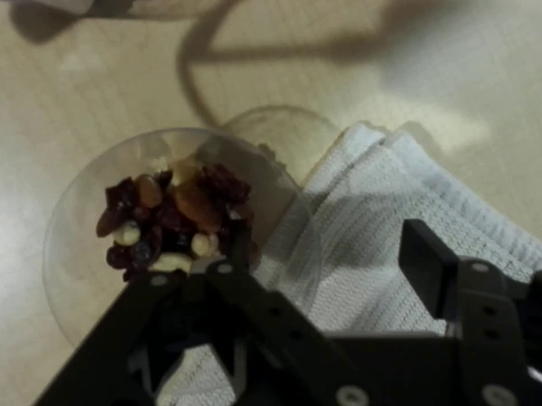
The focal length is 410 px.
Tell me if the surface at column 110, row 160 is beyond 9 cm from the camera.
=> Yes
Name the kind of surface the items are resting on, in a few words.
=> A light wood-look tabletop
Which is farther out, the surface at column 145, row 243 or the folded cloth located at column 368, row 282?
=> Probably the folded cloth located at column 368, row 282.
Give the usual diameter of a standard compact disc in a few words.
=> About 12 centimetres
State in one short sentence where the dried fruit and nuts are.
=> The dried fruit and nuts are in a clear round container.
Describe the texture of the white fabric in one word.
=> Ribbed
